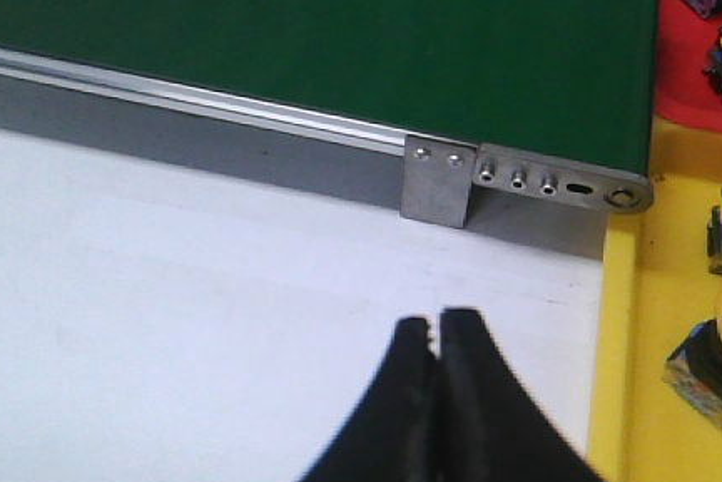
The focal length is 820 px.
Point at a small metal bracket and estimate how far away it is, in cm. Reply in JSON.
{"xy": [438, 168], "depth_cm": 38.5}
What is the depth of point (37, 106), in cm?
45.6
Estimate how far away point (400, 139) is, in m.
0.38
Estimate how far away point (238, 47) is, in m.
0.40
